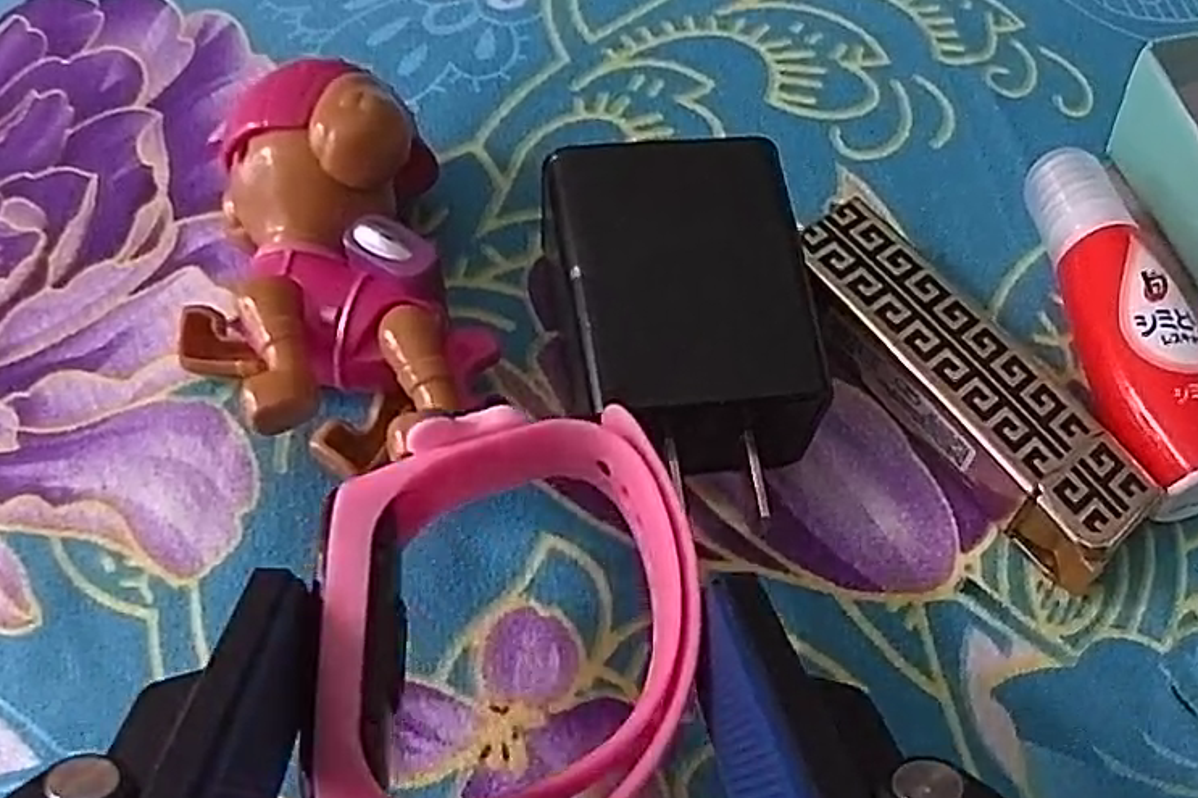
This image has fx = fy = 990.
**Compare the black adapter @ (x=676, y=263) with the pink wristband @ (x=487, y=452): which one is closer to the camera? Reply in plain English.**
The pink wristband is closer.

**check: width of the black adapter @ (x=676, y=263) < 2 cm?**
No.

**Tell me how long the black adapter @ (x=676, y=263) is, end to end. Reply in plain English.**
It measures roughly 5.6 cm.

**What's the range from the camera to the red-and-white bottle @ (x=1140, y=336)? Reply in plain English.**
The red-and-white bottle @ (x=1140, y=336) sits about 14.5 cm away.

